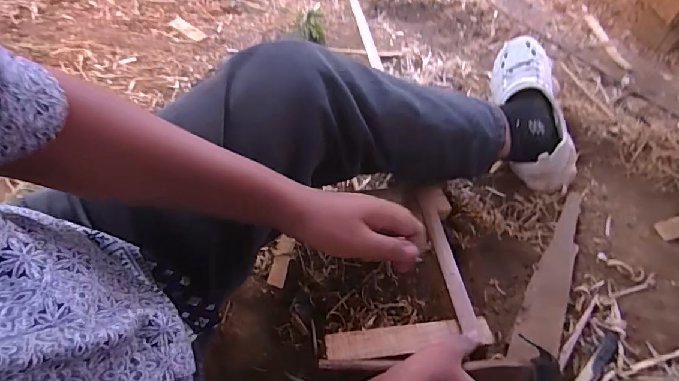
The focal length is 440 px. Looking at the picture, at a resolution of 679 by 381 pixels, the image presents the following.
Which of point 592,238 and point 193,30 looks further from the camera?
point 193,30

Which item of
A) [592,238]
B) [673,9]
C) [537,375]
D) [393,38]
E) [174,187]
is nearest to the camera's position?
[174,187]

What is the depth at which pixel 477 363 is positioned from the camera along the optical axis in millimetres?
517

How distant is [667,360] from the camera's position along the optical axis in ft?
1.94

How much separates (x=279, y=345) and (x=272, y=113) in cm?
30.7

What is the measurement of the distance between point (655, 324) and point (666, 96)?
47.7 cm

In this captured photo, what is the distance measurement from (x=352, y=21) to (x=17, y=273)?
3.819 ft

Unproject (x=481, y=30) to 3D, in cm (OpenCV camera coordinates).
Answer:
(40.2, -45.3, 123.2)

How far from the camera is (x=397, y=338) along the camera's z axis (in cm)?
53.5

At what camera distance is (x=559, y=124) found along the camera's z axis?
70.9 centimetres

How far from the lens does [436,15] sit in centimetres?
134.9

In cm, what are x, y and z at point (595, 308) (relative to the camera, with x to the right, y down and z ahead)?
(36.5, 16.9, 62.4)

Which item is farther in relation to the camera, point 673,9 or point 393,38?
point 393,38

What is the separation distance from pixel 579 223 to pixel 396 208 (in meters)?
0.43

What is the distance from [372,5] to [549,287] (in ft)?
3.85

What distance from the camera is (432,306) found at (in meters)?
0.62

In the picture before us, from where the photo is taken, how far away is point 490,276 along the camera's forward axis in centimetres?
66.3

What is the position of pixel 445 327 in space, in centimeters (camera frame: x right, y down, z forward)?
(13.4, 17.3, 55.1)

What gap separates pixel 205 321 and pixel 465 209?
45.1 cm

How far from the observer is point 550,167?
0.69 m

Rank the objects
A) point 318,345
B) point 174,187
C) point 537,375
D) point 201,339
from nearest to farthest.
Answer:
point 174,187 → point 201,339 → point 537,375 → point 318,345

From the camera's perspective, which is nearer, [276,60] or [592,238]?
[276,60]

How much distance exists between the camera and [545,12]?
1.20m
